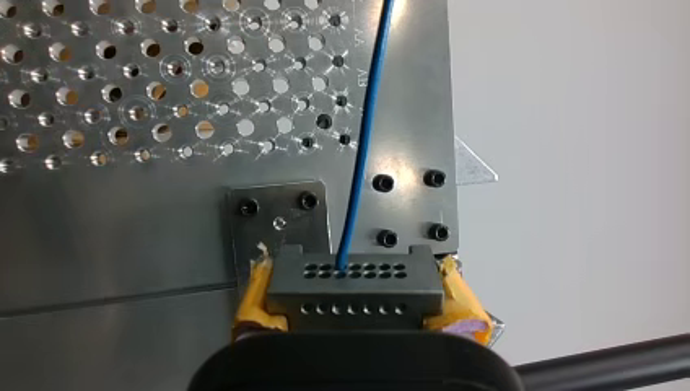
(1) What's the camera depth reading for the point at 588,328 in mm? No need to be exact.
Solution: 348 mm
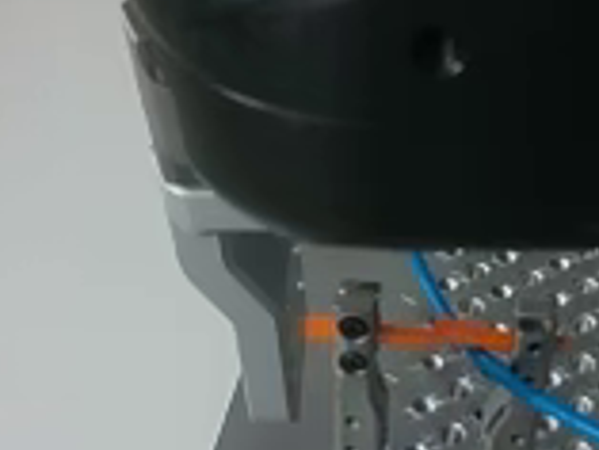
(2) What's the camera depth reading for the clip at 429,413 in mm? No need to be exact.
Solution: 368 mm
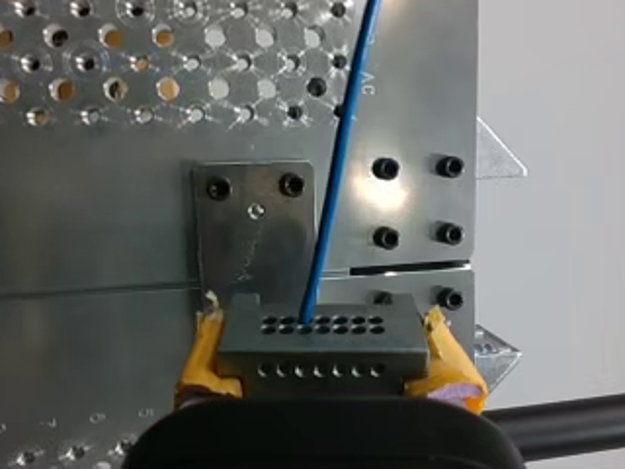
(3) What's the camera depth reading for the point at 18,374 in mm? No need to be exact.
Solution: 240 mm
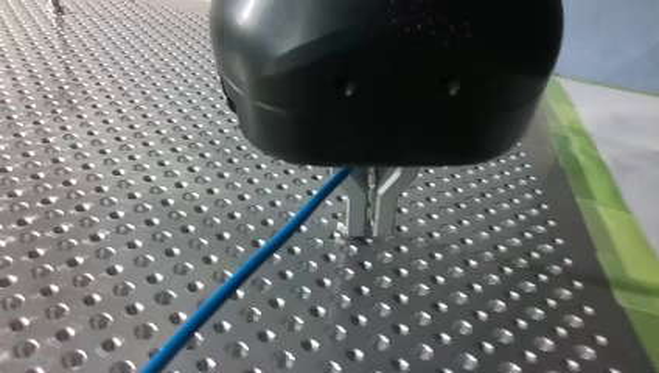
(4) What's the camera depth reading for the point at 633,247 in mm? No need to be exact.
Solution: 309 mm
